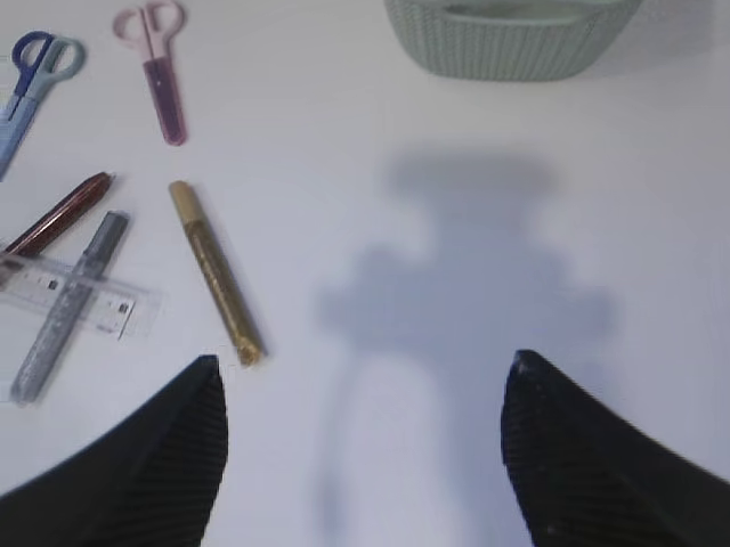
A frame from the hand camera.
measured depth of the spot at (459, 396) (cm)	31.4
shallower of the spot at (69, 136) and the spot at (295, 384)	spot at (295, 384)
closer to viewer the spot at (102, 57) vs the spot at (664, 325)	spot at (664, 325)
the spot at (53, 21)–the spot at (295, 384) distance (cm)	33.3
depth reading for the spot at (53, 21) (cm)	42.5
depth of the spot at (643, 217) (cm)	32.9
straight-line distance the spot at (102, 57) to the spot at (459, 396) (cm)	34.3
